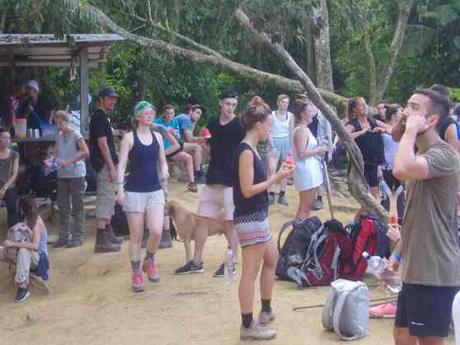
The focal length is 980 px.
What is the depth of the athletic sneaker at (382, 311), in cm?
735.0
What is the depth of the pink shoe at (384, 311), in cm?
735.0
